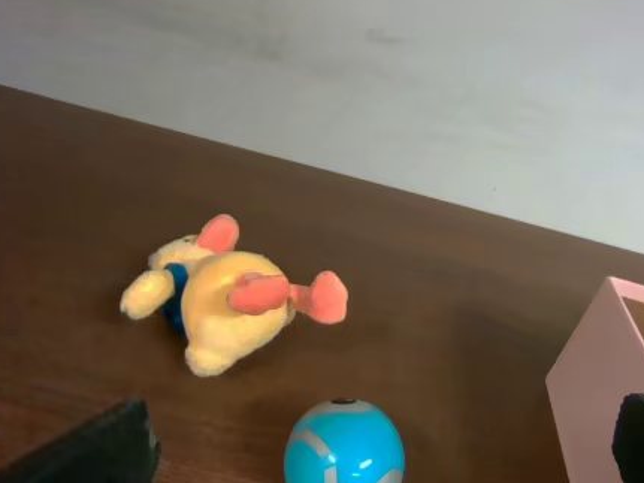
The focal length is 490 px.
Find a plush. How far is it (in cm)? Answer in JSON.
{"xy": [224, 293], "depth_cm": 27.7}
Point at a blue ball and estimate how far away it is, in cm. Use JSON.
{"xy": [344, 449], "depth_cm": 21.6}
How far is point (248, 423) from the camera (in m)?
0.277
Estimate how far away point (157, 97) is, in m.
0.572
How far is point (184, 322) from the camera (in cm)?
29.0
